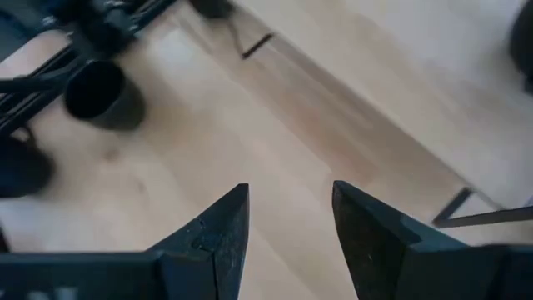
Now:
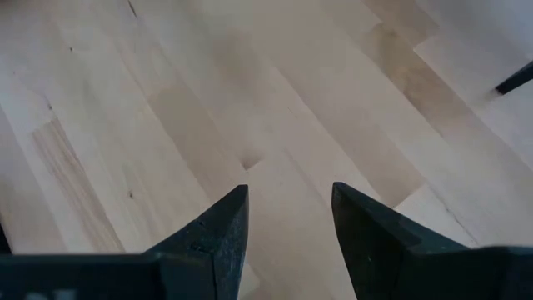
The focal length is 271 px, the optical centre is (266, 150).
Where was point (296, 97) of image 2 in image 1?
[272, 251]
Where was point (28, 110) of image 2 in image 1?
hidden
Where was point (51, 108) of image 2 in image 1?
hidden
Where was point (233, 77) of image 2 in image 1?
hidden
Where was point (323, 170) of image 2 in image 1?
out of view
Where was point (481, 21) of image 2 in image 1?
[414, 158]
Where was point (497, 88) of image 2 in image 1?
[434, 220]
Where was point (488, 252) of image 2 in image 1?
on the gripper
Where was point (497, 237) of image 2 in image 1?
out of view
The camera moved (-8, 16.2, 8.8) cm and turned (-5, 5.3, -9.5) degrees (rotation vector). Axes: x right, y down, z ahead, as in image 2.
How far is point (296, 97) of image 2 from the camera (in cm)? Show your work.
Same point in image 1: (272, 251)
Lens distortion: small
Without the rotation = (272, 251) rotated by (5, -5.3, 9.5) degrees = (233, 223)
Disparity in y = 223 - 97 = 126 px
Pixels from centre = 223 - 150 = 73 px
Depth = (focal length * move down - pixels from centre * move ahead) / disparity = (271 * 16.2 - 73 * 8.8) / 126 = (4390.2 - 642.4) / 126 = 3747.8 / 126 = 29.7 cm
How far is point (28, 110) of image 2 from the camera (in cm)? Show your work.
Same point in image 1: hidden, so can't triangulate
Depth ≈ 30.3 cm
